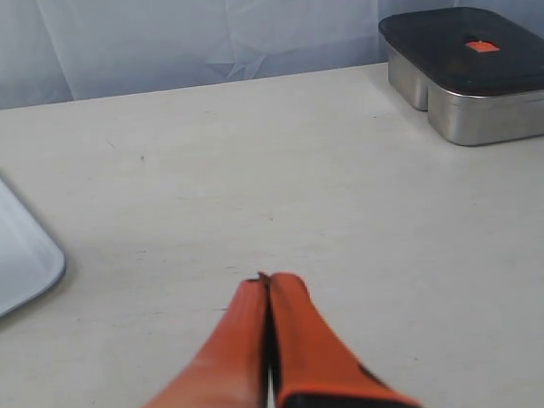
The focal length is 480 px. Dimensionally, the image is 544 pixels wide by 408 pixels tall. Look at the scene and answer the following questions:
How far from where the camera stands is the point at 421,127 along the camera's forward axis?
53.4cm

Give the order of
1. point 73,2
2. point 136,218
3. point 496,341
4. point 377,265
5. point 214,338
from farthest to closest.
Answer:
point 73,2 → point 136,218 → point 377,265 → point 496,341 → point 214,338

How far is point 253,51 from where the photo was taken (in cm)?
70.5

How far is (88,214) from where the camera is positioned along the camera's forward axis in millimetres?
450

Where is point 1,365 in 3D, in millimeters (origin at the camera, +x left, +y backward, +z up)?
(181, -325, -108)

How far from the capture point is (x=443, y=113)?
0.493 meters

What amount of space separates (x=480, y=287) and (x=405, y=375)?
9.6 cm

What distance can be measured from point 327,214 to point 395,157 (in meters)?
0.116

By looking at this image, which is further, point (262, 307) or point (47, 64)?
point (47, 64)

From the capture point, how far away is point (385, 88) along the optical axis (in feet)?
2.035

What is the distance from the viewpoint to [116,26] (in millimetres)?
656

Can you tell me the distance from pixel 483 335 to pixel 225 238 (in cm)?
20.8

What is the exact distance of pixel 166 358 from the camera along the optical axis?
12.65 inches

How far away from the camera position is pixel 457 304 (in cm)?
34.0

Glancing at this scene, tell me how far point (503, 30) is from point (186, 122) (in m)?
0.390

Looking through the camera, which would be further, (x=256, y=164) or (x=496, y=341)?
(x=256, y=164)

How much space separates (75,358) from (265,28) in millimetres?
523

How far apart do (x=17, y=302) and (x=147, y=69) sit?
43.5 centimetres

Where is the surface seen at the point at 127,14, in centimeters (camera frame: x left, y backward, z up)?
(19.8, -64.7, 26.1)

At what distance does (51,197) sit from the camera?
47.5 cm

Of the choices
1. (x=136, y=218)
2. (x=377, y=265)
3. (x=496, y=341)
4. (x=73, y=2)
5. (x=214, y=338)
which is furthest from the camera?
(x=73, y=2)

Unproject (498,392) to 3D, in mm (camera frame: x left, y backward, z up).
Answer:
(-132, -288, -110)
